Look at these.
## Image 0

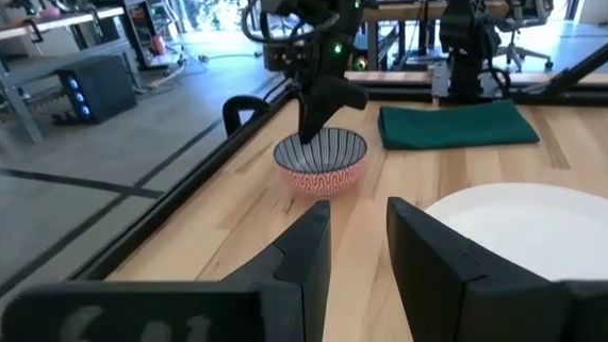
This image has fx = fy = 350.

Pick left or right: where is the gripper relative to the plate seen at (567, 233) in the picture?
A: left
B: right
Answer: A
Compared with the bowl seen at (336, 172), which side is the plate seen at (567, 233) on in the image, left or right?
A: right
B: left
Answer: A
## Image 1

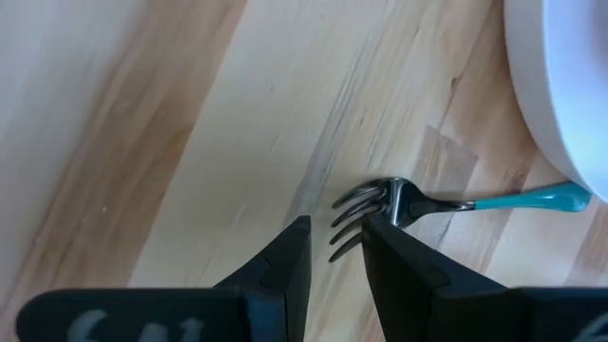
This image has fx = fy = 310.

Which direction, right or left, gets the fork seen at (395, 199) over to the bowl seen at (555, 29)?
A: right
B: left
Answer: A
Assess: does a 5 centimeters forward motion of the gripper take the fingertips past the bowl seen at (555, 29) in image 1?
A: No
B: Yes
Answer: A
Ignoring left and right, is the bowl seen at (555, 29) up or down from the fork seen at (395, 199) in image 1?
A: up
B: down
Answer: A
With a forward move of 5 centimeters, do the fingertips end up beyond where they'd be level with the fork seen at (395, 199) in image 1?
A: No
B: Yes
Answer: B
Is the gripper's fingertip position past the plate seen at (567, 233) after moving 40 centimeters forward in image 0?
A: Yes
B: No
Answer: A
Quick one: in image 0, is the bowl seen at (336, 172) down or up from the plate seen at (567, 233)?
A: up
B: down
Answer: A
